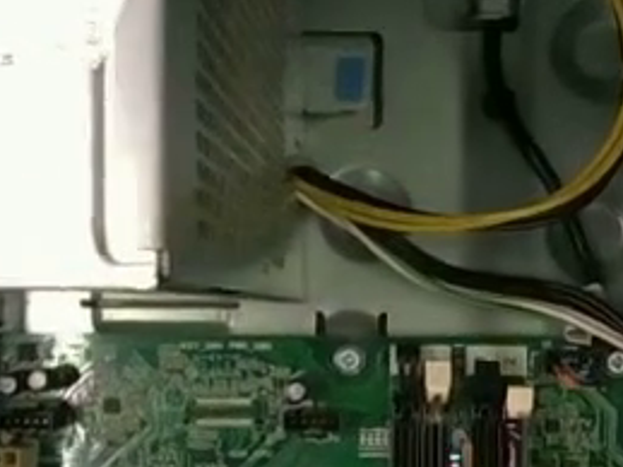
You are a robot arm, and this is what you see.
which one is more distant the point at 184,167 or the point at 273,347
the point at 273,347

which one is more distant the point at 544,357 or the point at 167,63
the point at 544,357

How far into the scene is the point at 527,138, counting from the camera? A rough figure will do.
0.26 meters

Can you estimate how far the point at 544,357 is from the point at 167,63? A rough figure will do.
0.16 meters

How far is the point at 337,292 from where the picture was taken? A rough figure will do.
0.27 meters

More than 0.2 meters between the camera and the point at 61,330? Answer yes or no.
yes

